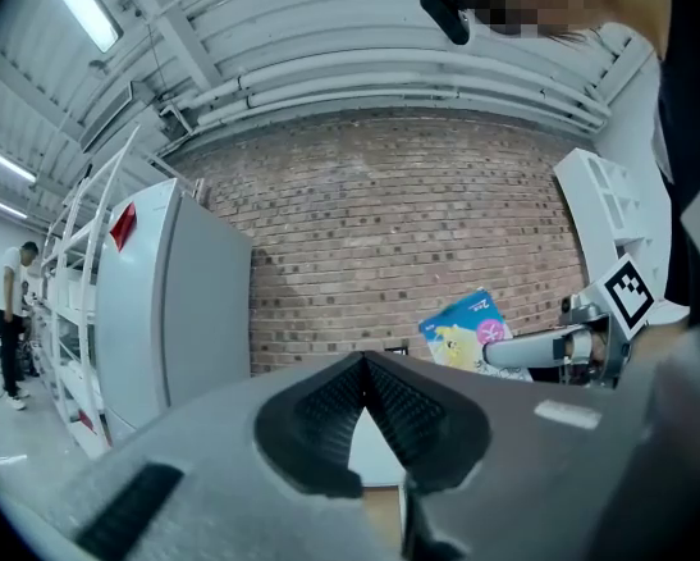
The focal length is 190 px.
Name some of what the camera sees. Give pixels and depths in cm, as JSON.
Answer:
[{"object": "box", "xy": [463, 331], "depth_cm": 19.2}]

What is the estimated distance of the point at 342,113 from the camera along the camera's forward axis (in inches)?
44.57

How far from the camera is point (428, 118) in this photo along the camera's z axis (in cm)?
105.2

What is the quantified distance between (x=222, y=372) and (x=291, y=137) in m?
1.48

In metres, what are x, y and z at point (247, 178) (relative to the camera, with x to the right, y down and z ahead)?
(-0.716, -0.684, 1.131)

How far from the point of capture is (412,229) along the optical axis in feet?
3.17

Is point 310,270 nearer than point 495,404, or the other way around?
point 495,404

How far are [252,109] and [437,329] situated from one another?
1.70m

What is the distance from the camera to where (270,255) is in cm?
103.5

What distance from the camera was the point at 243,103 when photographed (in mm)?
930

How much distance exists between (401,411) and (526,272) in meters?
1.26

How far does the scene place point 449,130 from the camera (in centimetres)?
102.0

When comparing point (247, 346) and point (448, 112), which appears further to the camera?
point (448, 112)

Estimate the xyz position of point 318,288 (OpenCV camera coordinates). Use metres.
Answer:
(-0.164, 0.044, 0.983)

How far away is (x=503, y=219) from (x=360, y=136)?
1.07 meters

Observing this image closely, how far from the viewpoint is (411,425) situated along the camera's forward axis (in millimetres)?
71

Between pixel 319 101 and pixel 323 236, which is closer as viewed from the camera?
pixel 323 236

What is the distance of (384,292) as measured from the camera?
944mm
